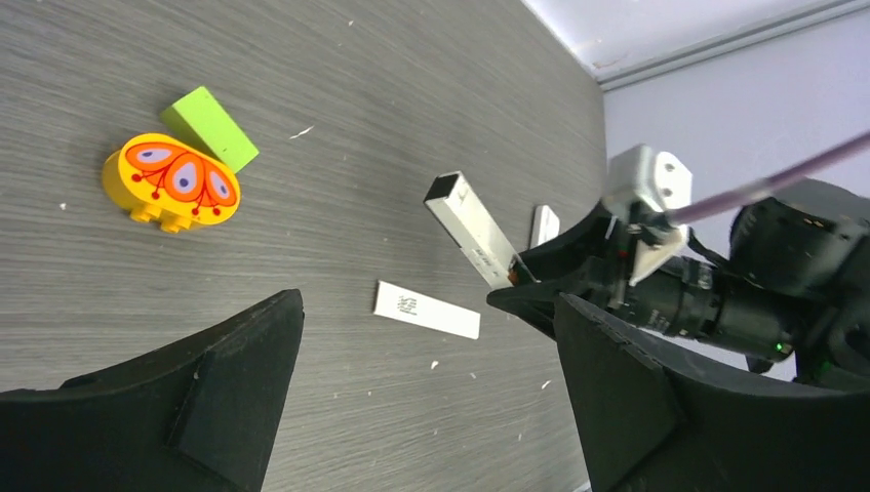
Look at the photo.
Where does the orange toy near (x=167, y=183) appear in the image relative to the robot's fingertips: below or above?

above

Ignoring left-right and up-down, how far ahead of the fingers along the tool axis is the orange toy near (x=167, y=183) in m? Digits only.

0.096

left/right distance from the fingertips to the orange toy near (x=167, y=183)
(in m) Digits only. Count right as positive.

-0.139

